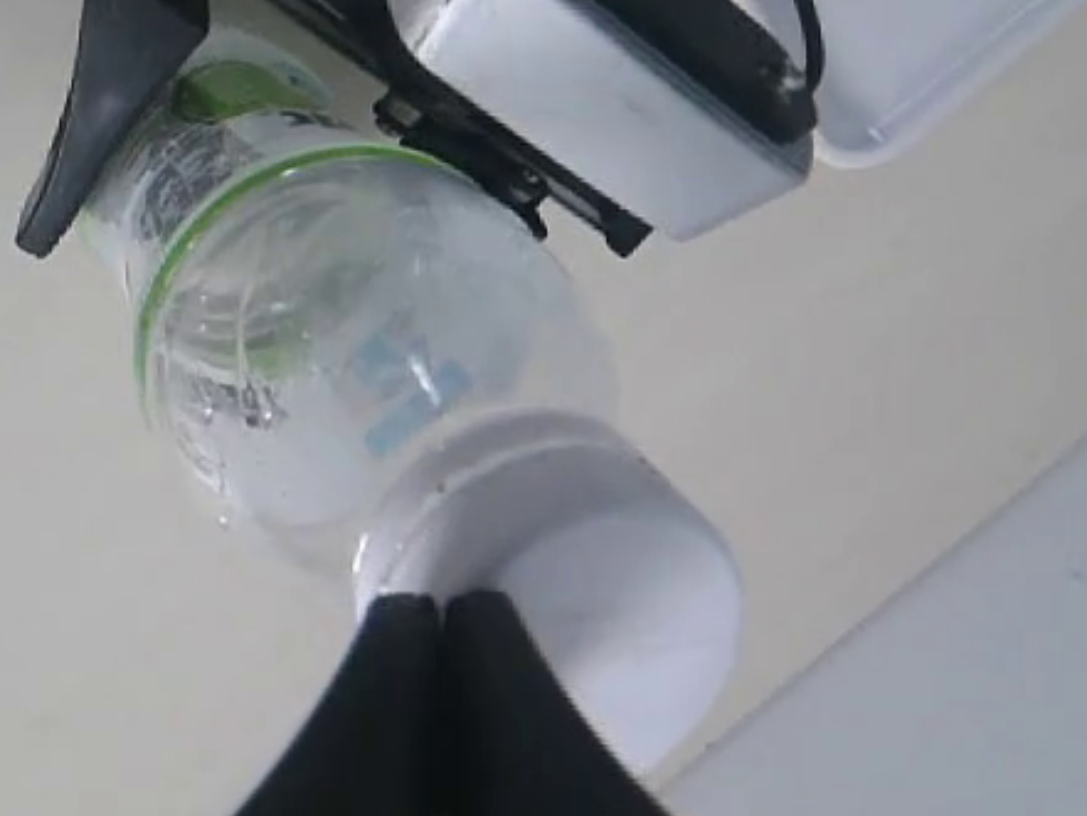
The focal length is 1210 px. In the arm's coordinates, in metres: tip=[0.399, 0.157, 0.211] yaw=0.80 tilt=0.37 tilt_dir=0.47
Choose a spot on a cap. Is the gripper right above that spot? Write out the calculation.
Cap: pixel (619, 592)
Going straight down, the gripper lands at: (333, 477)
Gap right in the picture: about 0.018 m
Gap up in the picture: about 0.008 m (measured parallel to the ground, though from here the point appears below the landing spot)
Picture right, in the arm's axes = (cos(yaw), sin(yaw)) = (cos(0.80), sin(0.80)) = (0.697, 0.717)
Picture up, in the arm's axes = (-sin(yaw), cos(yaw)) = (-0.717, 0.697)
Move = gap right * picture right + gap up * picture up = 0.018 * (0.697, 0.717) + 0.008 * (-0.717, 0.697) = (0.007, 0.018) m
New position = tip + move = (0.399, 0.157) + (0.007, 0.018) = (0.406, 0.175) m
Distance to move = sqrt(0.007^2 + 0.018^2) = 0.019 m
Lined up (within 0.02 m)? 0.019 < 0.02, so yes
